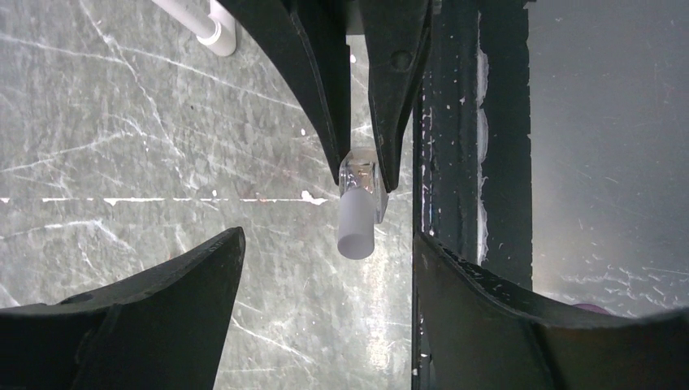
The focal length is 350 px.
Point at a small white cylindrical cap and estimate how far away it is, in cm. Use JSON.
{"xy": [357, 205], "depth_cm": 15.3}
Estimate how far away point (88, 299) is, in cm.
8.0
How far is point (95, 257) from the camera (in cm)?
49.6
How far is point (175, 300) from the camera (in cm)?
8.8
